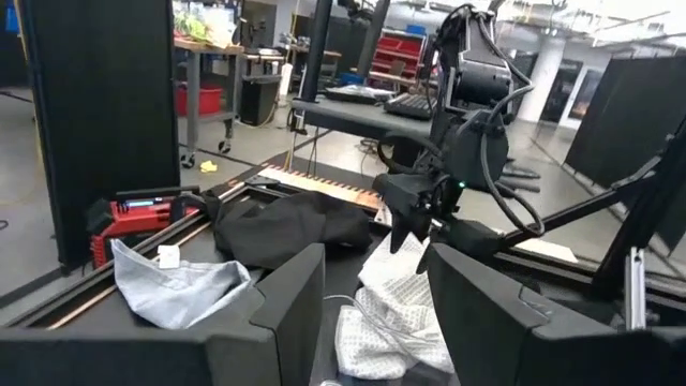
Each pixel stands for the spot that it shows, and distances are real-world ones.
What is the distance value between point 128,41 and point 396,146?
4.022 ft

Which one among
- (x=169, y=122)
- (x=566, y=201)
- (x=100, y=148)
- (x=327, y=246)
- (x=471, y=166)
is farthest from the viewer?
(x=566, y=201)

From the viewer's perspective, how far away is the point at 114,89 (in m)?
1.431

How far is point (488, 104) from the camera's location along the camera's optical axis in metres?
0.413

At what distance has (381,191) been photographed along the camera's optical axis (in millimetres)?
496

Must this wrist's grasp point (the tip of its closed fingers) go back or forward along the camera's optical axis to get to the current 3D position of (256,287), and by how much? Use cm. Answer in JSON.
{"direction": "back", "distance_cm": 3.6}

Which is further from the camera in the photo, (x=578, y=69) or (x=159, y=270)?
(x=578, y=69)

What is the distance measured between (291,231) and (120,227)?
3.809 feet

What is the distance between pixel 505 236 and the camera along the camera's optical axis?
0.656 m

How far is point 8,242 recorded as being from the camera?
1.702 meters

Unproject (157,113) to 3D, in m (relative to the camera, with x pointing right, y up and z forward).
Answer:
(-0.887, 0.390, 1.619)

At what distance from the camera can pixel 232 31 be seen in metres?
2.939

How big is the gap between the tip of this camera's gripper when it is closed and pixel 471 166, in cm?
27.8

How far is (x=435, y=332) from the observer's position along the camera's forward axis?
1.304ft

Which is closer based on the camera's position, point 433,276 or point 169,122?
point 433,276

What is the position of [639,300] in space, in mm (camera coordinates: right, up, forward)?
(476, -170, 557)

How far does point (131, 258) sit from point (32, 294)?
4.815 feet

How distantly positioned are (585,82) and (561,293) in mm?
5209

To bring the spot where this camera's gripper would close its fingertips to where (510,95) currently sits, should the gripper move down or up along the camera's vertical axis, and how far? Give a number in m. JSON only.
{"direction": "up", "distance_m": 0.127}

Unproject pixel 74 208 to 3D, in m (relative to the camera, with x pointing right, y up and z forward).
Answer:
(-1.154, -0.053, 1.459)

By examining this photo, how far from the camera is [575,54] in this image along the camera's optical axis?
4566 millimetres

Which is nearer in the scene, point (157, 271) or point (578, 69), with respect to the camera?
point (157, 271)

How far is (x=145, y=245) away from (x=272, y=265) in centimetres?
19.2

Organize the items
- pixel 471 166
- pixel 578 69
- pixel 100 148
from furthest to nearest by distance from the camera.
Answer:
pixel 578 69 > pixel 100 148 > pixel 471 166

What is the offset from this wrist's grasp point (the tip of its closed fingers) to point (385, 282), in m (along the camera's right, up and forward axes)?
(0.048, -0.109, 0.408)

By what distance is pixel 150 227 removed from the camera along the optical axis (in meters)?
1.445

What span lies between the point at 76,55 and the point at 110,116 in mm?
253
